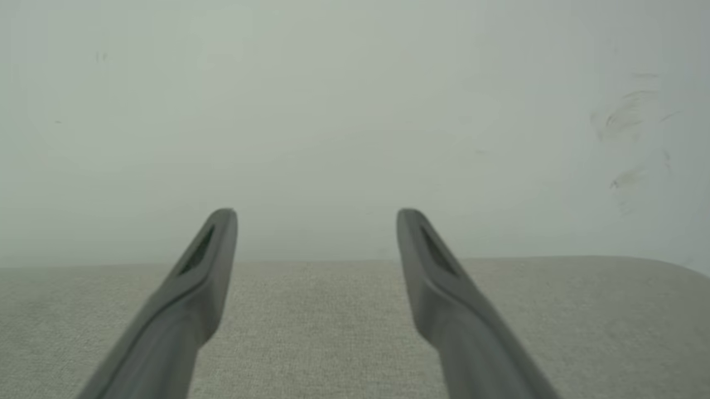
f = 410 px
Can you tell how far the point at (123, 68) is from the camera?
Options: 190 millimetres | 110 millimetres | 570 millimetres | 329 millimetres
570 millimetres
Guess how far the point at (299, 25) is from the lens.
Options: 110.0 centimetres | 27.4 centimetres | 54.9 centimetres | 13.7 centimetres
54.9 centimetres
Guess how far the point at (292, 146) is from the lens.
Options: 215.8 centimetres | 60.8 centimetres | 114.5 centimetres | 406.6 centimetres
60.8 centimetres
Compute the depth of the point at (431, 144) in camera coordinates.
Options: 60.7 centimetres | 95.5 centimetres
60.7 centimetres
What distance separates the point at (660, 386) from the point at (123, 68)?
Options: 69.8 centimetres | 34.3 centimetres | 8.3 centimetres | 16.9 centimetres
69.8 centimetres
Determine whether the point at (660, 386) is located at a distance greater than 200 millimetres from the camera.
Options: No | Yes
Yes
